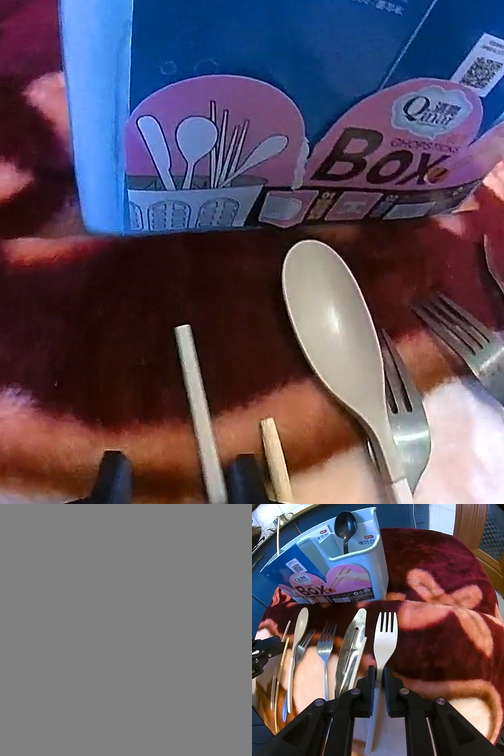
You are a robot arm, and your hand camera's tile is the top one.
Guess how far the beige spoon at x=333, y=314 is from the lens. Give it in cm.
Close to 14.4 cm.

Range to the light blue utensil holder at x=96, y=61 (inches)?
That's 4.0 in.

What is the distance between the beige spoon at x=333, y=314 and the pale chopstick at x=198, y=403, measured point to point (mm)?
It's about 51 mm.

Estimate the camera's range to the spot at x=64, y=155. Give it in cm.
The camera is 17.9 cm from the spot at x=64, y=155.

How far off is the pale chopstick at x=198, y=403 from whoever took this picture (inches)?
I'd estimate 4.8 in.

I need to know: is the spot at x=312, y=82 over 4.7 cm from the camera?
Yes

